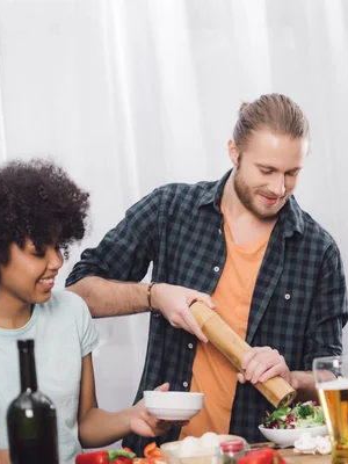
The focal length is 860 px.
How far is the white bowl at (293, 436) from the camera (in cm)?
196.0
